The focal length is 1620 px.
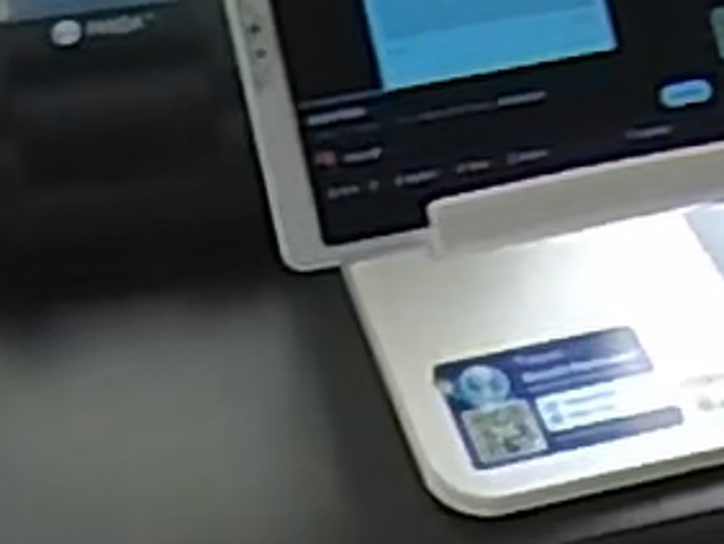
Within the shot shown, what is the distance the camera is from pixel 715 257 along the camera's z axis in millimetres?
563

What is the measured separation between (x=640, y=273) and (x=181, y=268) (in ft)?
0.53

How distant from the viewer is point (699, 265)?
56.1 centimetres

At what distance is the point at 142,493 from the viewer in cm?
52.6

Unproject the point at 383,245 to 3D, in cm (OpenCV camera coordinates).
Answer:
(0.6, -0.7, 44.5)

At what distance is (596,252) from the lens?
56.5 cm

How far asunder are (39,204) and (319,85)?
0.495ft

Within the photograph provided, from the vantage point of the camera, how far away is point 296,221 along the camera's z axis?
0.44 metres

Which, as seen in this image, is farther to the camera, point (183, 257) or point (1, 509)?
point (183, 257)

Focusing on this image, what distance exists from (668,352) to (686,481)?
4.3cm

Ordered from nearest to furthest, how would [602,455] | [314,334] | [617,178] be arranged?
[617,178] → [602,455] → [314,334]

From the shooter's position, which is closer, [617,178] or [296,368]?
[617,178]

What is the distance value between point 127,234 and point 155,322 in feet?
0.11

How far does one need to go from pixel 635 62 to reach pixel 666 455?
0.13 metres

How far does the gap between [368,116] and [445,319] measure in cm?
11.6

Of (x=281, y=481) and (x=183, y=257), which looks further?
(x=183, y=257)

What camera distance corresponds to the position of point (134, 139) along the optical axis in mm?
563

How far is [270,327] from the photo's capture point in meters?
0.57

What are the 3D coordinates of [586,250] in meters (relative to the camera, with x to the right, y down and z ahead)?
(0.078, -0.008, 0.567)

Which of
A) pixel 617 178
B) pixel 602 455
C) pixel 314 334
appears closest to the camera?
pixel 617 178

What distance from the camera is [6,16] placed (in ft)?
1.86

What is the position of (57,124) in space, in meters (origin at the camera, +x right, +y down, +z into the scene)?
(-0.105, -0.051, 0.555)

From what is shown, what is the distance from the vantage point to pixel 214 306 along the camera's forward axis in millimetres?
579
